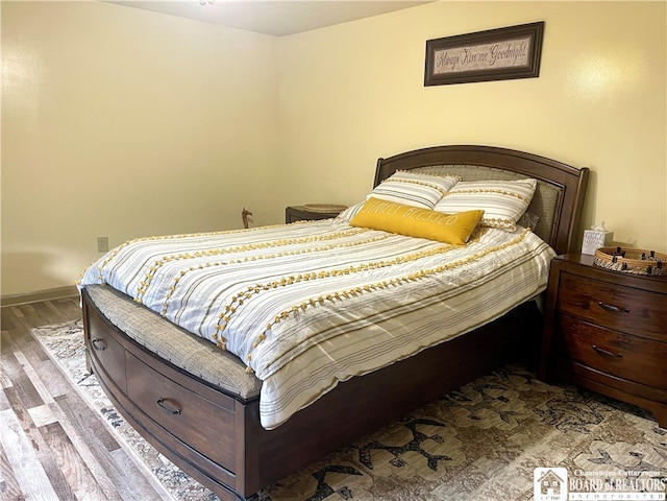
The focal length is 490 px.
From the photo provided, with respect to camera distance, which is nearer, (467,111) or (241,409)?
(241,409)

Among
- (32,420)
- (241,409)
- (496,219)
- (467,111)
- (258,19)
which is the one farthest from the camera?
(258,19)

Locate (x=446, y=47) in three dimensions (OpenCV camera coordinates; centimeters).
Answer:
(78, -139, 336)

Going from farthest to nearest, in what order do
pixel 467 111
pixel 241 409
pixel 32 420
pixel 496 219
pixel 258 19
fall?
pixel 258 19 → pixel 467 111 → pixel 496 219 → pixel 32 420 → pixel 241 409

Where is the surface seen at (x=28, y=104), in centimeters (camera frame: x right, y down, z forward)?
(-214, -102, 344)

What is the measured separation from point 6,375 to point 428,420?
2.17 m

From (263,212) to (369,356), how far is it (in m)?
3.34

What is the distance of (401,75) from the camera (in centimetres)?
370

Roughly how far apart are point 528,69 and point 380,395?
220 cm

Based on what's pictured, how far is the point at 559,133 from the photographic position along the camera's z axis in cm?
291

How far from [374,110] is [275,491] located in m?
3.01

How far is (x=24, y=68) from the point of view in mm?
3385

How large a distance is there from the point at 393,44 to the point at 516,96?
3.66 ft

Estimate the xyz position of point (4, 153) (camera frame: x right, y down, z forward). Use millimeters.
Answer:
(-2285, -670, 3398)

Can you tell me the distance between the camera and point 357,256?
240 cm

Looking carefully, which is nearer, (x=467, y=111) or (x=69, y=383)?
(x=69, y=383)

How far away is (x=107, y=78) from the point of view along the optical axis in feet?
12.3

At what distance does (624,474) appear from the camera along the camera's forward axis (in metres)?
1.88

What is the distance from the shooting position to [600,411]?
7.68 ft

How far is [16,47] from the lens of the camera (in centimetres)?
333

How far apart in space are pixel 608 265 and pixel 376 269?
3.69 feet

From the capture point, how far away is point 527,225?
2914 millimetres

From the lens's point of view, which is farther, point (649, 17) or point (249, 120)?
point (249, 120)
